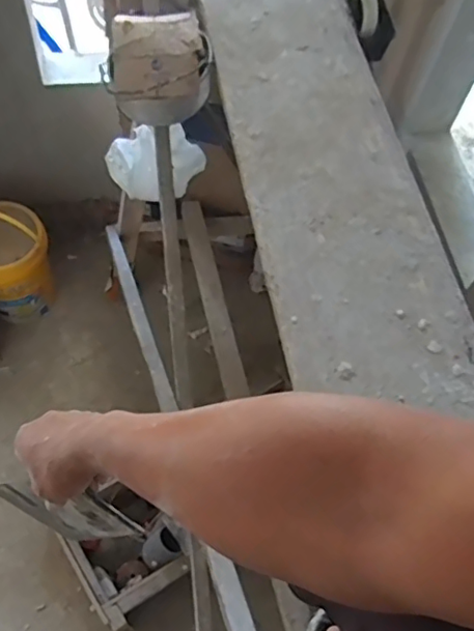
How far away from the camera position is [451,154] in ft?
6.46

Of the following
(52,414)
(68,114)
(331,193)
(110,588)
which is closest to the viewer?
(52,414)

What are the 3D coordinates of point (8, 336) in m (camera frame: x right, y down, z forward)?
(-0.887, 0.082, 2.188)

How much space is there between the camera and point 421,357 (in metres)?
0.81

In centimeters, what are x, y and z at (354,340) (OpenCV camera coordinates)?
(16.3, 3.8, 82.4)

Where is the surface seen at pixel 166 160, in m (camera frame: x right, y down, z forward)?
(-0.147, -0.314, 1.227)

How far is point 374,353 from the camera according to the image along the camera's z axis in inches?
31.98

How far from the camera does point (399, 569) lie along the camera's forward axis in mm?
215

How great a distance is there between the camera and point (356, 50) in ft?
3.79

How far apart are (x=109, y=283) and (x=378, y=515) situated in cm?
223.2

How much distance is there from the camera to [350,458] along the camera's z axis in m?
0.23

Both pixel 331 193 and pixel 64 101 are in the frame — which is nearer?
pixel 331 193

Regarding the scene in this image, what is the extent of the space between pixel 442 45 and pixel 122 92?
112.9 cm

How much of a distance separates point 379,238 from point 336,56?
0.43 metres

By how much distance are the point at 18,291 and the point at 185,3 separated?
3.972 feet

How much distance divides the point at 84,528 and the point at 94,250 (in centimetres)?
204.5

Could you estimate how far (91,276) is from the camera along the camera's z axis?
8.051ft

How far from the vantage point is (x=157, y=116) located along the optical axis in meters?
1.14

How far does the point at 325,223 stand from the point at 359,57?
401mm

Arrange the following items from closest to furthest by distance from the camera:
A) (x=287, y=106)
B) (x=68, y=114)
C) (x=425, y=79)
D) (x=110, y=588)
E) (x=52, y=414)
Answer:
(x=52, y=414) < (x=287, y=106) < (x=110, y=588) < (x=425, y=79) < (x=68, y=114)

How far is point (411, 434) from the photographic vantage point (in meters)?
0.23

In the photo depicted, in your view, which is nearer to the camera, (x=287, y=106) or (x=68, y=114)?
(x=287, y=106)

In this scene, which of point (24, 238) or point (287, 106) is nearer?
point (287, 106)
